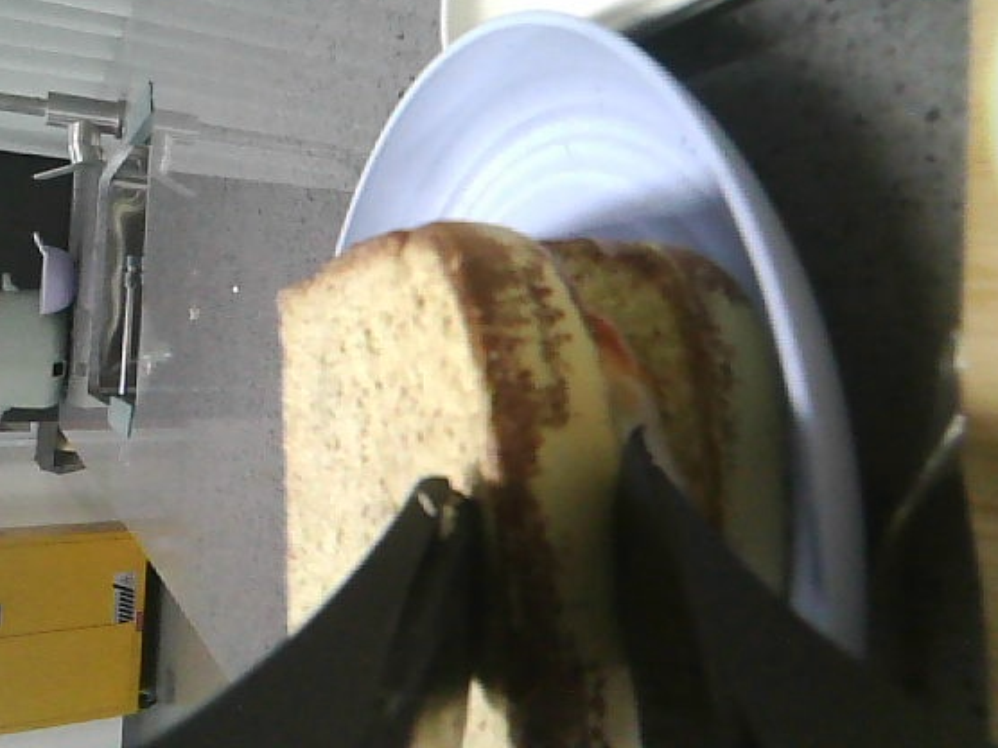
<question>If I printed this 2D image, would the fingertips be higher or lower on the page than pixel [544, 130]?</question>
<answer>lower</answer>
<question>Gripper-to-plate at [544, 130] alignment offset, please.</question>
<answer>0.2 cm right, 3.6 cm up</answer>
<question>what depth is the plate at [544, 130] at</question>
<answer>20.5 cm</answer>
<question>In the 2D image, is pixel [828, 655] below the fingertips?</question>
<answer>yes</answer>
